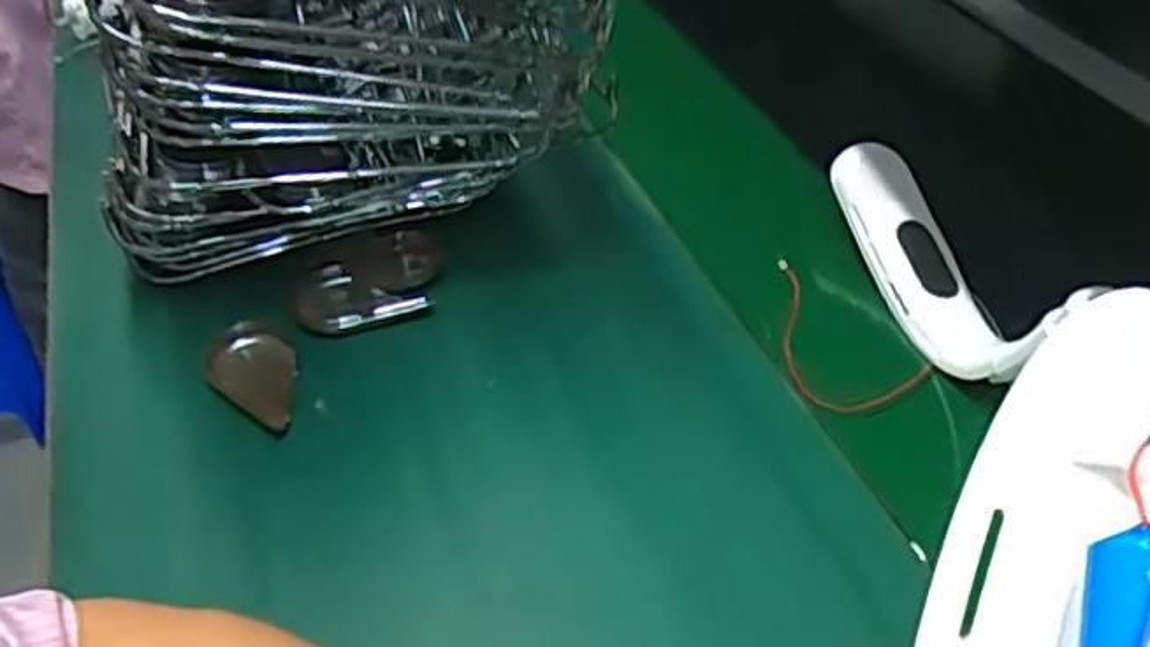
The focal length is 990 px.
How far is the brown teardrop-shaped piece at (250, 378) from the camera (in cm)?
55.5
